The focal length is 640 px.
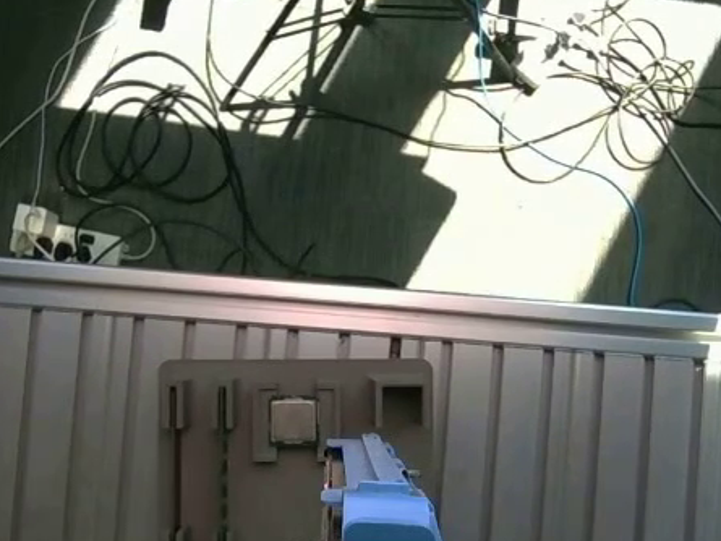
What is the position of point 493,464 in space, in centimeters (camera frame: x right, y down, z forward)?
(10.3, 15.0, 49.0)

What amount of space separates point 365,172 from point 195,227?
1.245ft

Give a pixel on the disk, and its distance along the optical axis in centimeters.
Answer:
(383, 535), 11.9 centimeters

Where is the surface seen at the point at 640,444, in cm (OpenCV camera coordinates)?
(21.9, 13.6, 49.8)

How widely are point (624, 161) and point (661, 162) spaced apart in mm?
82

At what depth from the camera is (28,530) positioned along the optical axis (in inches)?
18.20

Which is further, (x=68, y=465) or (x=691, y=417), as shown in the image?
(x=691, y=417)

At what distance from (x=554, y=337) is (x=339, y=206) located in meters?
0.917

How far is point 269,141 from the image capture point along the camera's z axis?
1.386m

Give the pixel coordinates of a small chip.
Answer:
(289, 418)

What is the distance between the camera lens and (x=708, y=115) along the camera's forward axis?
1.448 metres

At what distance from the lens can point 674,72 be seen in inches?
57.22

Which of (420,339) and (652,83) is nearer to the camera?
(420,339)

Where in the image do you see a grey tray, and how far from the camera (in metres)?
(206, 464), 0.465 metres

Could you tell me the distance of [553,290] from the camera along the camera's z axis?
1392 millimetres

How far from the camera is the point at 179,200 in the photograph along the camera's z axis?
4.460ft

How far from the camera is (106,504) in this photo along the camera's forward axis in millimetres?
468

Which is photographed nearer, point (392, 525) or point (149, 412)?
point (392, 525)

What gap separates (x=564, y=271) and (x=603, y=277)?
8.6cm

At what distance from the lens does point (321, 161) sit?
1.389 m
